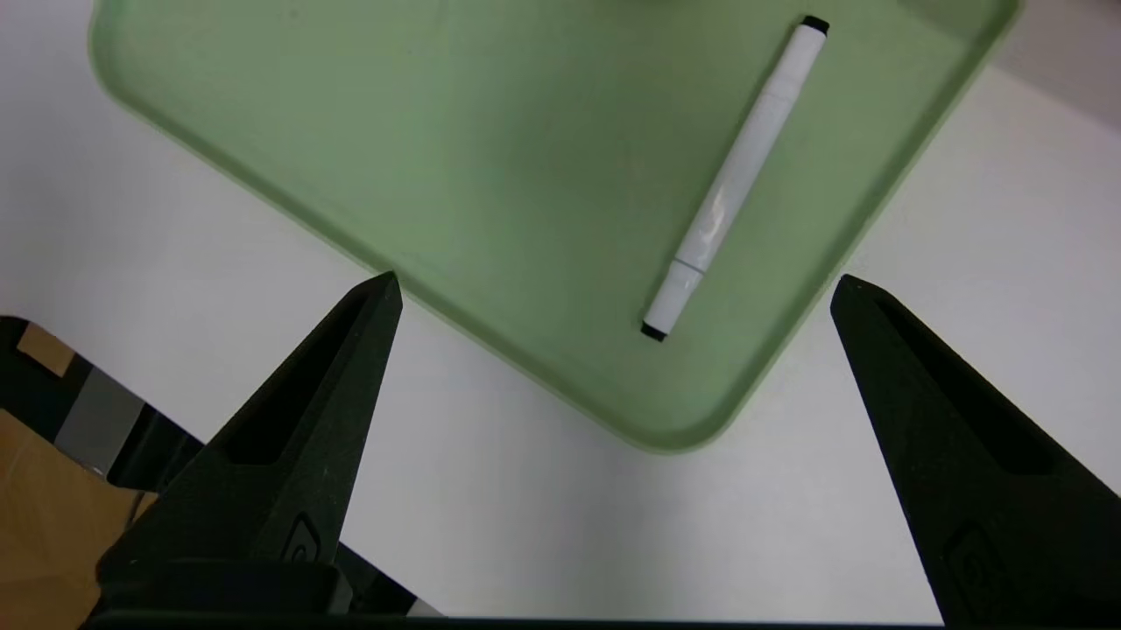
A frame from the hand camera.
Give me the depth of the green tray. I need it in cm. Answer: 27.4 cm
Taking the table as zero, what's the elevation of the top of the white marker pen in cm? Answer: 1.7 cm
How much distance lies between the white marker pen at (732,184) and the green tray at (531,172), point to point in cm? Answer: 9.4 cm
